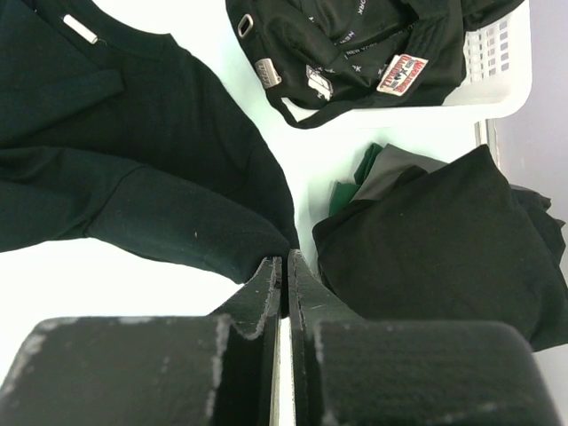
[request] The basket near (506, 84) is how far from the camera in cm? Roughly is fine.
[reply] 34 centimeters.
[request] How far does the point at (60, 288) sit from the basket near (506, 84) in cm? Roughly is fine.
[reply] 50 centimeters.
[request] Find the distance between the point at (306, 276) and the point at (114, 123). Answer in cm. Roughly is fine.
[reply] 33 centimeters.
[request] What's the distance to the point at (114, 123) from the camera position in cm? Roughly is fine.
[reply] 36 centimeters.
